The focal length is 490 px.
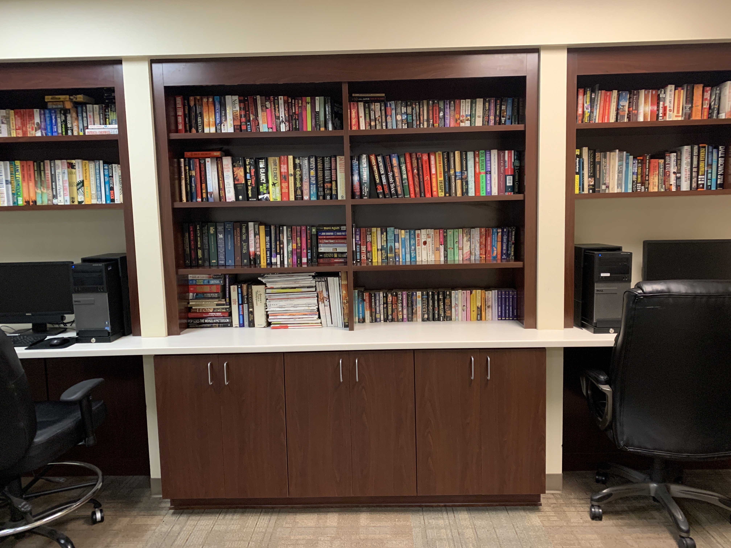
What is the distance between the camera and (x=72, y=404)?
229cm

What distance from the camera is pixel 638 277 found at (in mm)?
2770

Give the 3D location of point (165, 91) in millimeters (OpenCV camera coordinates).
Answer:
(-980, -897, 2418)

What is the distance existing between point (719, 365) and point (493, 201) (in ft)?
3.97

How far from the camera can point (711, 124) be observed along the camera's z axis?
93.0 inches

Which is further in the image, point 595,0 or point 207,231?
point 207,231

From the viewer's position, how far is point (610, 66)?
91.8 inches

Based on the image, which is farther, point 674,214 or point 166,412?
point 674,214

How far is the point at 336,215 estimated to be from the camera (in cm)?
283

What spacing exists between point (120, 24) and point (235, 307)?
57.8 inches

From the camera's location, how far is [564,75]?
2322 millimetres

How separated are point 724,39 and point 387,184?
1.68 metres

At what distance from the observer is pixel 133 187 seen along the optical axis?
2410mm

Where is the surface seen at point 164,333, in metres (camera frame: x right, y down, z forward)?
(-1.02, 0.30, 2.49)

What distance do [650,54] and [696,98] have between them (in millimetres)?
356

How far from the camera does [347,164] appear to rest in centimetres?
242

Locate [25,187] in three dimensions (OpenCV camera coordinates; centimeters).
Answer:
(-176, -45, 254)

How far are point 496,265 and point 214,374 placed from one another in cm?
147

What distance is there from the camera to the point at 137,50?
7.56ft

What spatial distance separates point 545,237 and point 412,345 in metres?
0.85
